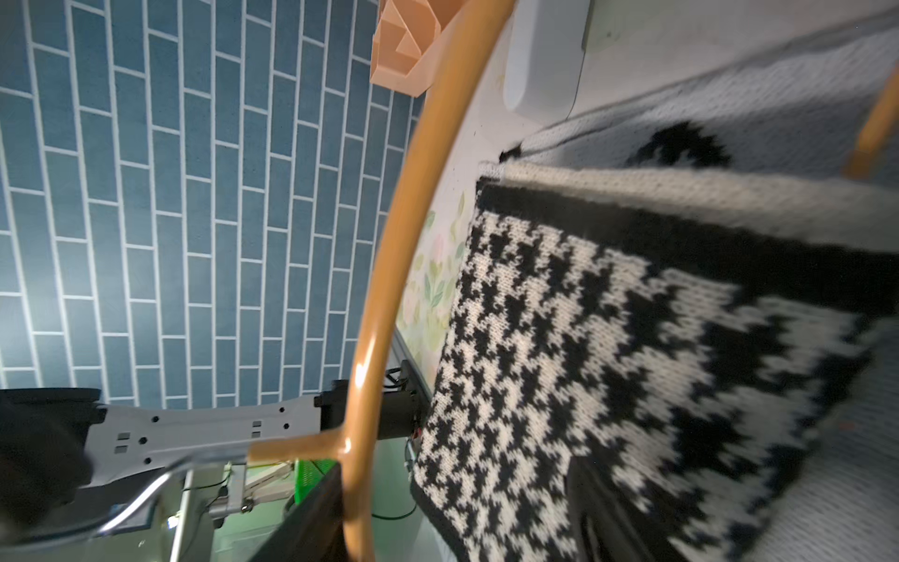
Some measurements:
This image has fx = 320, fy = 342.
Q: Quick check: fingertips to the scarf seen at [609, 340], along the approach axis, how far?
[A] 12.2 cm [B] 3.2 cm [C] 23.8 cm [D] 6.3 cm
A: [D]
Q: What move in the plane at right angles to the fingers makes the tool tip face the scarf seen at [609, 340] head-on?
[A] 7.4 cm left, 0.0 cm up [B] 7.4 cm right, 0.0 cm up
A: [B]
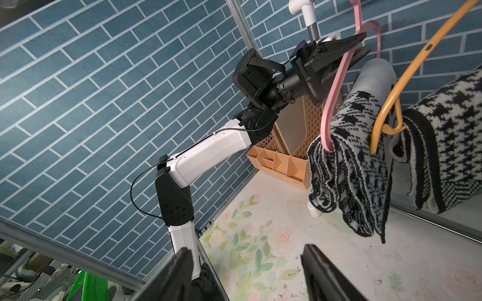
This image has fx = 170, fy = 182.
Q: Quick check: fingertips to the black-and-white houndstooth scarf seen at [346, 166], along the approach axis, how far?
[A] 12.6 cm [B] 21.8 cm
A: [A]
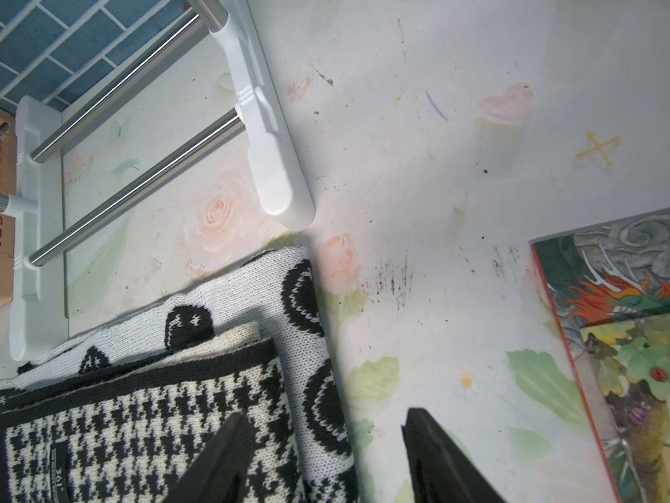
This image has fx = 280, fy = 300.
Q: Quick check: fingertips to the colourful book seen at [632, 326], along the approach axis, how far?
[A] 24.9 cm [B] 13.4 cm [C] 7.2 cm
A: [C]
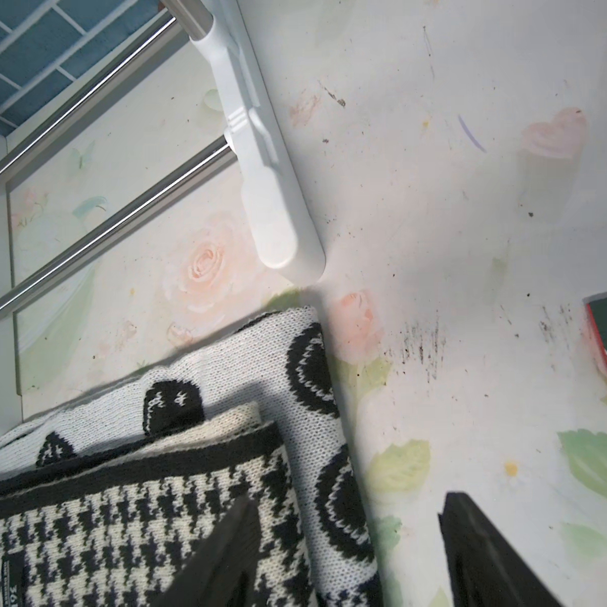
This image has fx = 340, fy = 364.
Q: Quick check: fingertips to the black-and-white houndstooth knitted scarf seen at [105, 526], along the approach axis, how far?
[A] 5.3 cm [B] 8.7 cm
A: [B]
